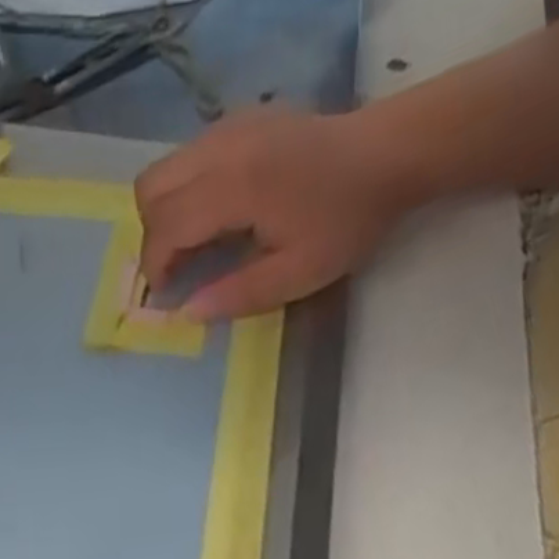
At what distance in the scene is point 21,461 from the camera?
17.76 inches

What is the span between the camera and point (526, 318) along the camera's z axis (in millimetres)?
513

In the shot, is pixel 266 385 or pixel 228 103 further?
pixel 228 103

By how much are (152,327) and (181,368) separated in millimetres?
25

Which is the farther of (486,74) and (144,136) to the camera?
(144,136)

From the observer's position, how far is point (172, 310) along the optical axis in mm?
491

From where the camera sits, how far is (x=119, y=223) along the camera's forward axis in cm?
51.5

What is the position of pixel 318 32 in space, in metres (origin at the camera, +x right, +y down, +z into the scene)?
(0.024, -0.151, 0.610)

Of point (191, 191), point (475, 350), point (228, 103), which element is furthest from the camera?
point (228, 103)

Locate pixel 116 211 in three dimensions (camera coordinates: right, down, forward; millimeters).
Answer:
(-87, -37, 530)

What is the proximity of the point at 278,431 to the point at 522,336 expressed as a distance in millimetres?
143

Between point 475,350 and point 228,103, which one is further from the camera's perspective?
point 228,103

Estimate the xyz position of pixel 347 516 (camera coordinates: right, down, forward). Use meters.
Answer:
(0.029, 0.104, 0.450)

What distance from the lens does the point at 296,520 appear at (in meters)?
0.443

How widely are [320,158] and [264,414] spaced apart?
0.390ft

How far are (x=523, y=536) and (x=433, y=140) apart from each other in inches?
7.09

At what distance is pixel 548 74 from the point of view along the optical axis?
484 mm

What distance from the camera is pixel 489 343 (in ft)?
1.697

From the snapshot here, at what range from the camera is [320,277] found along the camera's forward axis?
47.7 cm

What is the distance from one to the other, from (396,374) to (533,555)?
10.1 cm

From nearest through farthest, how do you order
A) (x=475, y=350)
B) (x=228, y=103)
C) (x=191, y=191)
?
1. (x=191, y=191)
2. (x=475, y=350)
3. (x=228, y=103)

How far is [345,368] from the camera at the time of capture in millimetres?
486

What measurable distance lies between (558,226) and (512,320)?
2.29 inches
